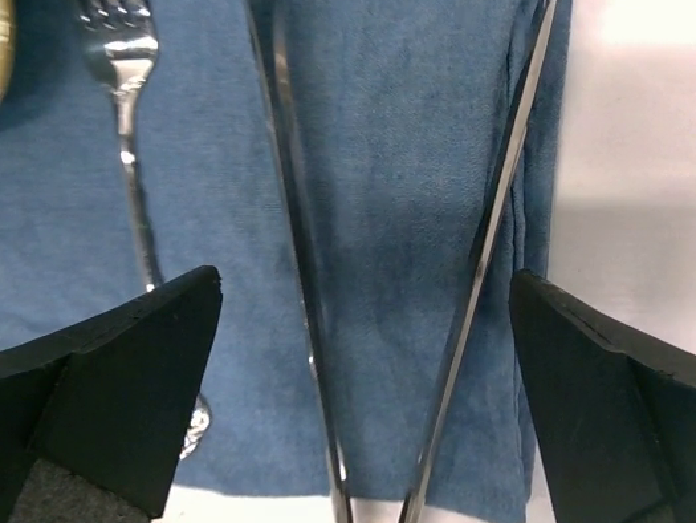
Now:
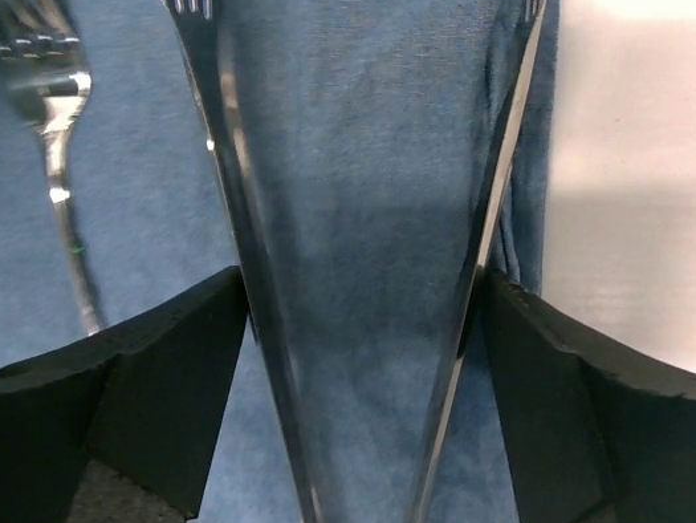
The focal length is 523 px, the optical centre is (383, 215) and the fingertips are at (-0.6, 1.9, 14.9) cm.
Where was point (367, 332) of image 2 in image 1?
[392, 279]
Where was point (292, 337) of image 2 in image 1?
[325, 284]
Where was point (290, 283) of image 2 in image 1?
[327, 234]
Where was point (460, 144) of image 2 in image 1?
[483, 109]
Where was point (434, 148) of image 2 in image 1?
[459, 114]
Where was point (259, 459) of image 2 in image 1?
[289, 396]
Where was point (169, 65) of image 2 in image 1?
[231, 37]
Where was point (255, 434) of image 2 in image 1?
[286, 373]
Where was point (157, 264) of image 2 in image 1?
[209, 213]
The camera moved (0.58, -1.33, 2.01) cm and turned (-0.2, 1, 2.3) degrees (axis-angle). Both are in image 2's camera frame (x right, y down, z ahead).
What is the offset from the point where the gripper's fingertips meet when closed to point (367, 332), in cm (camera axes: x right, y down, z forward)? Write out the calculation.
Match in image 1: (392, 279)
Lens distortion: small
Corrected for the turn = (392, 279) rotated by (0.2, -1, -2.3) degrees = (385, 277)
Disparity in y = 277 - 332 = -55 px
Pixels from centre = 277 - 215 = 62 px
Depth = (focal length * move down - pixels from centre * move ahead) / disparity = (523 * (-1.33) - 62 * 2.01) / (-55) = (-695.59 - 124.62) / (-55) = -820.21 / (-55) = 14.9 cm
Right of the camera = (x - centre x) * depth / focal length = (367 - 383) * 14.9 / 523 = -0.5 cm
Down from the camera = (y - centre y) * depth / focal length = (332 - 215) * 14.9 / 523 = 3.3 cm
From the fingertips = (right, down, depth) - fingertips = (-0.5, 3.3, 14.9) - (-0.6, 1.9, 14.9) = (0.1, 1.4, 0.0) cm
Between the fingers? yes
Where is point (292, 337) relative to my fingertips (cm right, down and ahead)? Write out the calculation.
Match in image 1: (325, 284)
Lens distortion: small
Corrected for the turn = (325, 284) rotated by (0.2, -1, -2.3) degrees = (319, 285)
Disparity in y = 285 - 337 = -52 px
Pixels from centre = 285 - 215 = 70 px
Depth = (focal length * move down - pixels from centre * move ahead) / disparity = (523 * (-1.33) - 70 * 2.01) / (-52) = (-695.59 - 140.7) / (-52) = -836.29 / (-52) = 16.1 cm
Right of the camera = (x - centre x) * depth / focal length = (292 - 383) * 16.1 / 523 = -2.8 cm
Down from the camera = (y - centre y) * depth / focal length = (337 - 215) * 16.1 / 523 = 3.8 cm
From the fingertips = (right, down, depth) - fingertips = (-2.8, 3.8, 16.1) - (-0.6, 1.9, 14.9) = (-2.2, 1.9, 1.2) cm
Between the fingers? no
